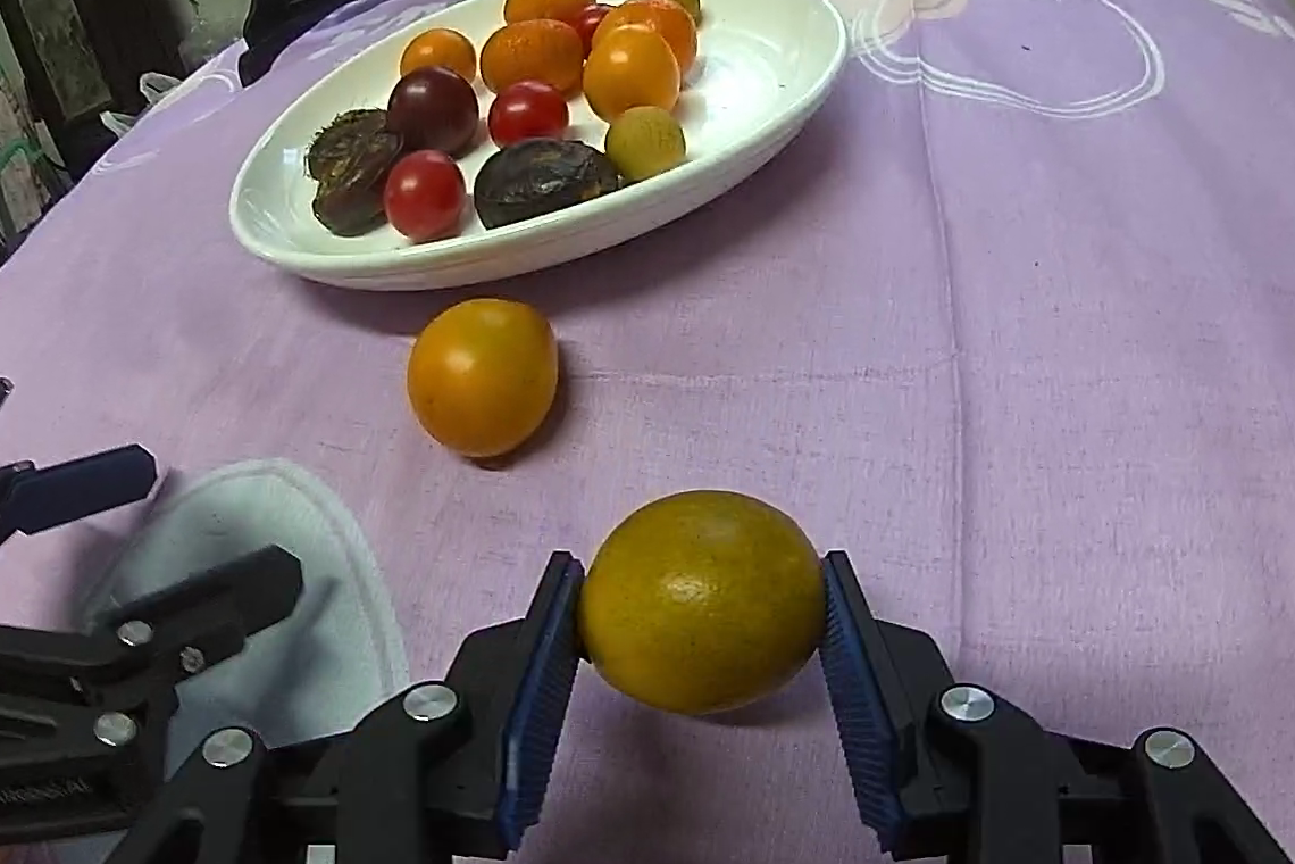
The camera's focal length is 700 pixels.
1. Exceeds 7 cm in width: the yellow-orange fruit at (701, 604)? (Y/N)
N
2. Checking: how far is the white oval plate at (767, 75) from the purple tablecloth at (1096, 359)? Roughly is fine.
Approximately 18 cm.
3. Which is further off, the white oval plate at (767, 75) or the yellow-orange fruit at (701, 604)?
The white oval plate is further.
